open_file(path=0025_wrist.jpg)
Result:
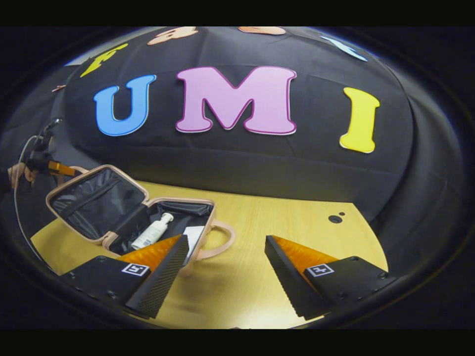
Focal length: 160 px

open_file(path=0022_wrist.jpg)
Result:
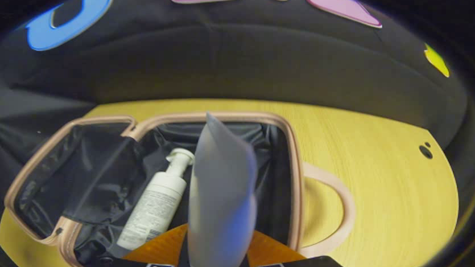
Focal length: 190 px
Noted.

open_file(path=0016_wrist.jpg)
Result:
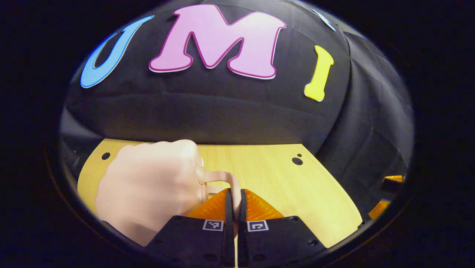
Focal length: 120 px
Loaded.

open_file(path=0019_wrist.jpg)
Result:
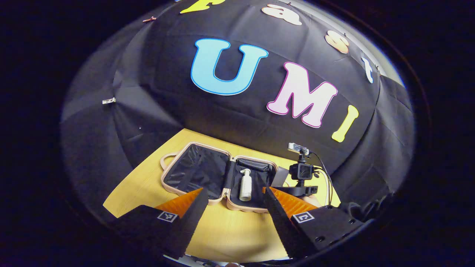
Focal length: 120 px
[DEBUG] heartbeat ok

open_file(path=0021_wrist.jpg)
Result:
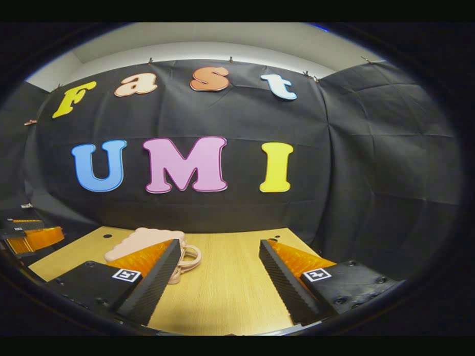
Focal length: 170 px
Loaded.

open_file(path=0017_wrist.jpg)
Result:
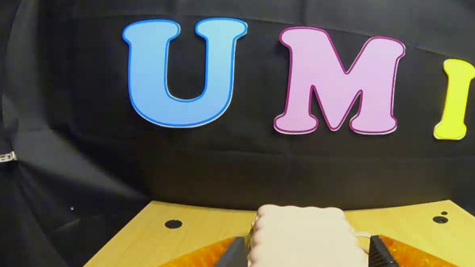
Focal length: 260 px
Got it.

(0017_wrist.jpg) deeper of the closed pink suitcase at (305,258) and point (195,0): point (195,0)
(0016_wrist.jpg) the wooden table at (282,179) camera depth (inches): 15.7
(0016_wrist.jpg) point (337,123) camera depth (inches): 23.5
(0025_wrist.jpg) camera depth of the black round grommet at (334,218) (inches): 19.4
